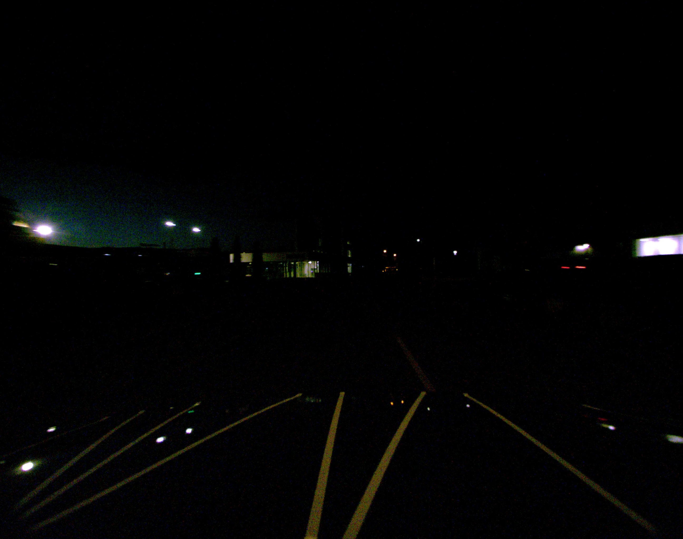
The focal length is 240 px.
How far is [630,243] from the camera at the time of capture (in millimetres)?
23022

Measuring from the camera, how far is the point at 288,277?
4530 cm

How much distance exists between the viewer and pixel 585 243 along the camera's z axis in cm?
3912

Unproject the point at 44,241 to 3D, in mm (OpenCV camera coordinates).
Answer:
(-46886, -4728, 37678)

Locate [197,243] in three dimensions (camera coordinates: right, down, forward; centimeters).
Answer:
(-2163, -421, 3576)

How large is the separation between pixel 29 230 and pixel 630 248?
162 ft

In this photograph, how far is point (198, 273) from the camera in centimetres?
2117

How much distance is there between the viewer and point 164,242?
2515 inches

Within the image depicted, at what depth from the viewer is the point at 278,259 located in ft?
141

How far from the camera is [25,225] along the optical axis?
1591 cm

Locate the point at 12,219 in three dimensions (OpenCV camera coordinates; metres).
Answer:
(-21.14, -3.38, 15.35)

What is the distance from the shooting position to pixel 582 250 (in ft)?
105

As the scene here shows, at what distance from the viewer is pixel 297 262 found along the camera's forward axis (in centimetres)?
4706

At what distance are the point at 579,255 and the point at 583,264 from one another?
70.1 ft
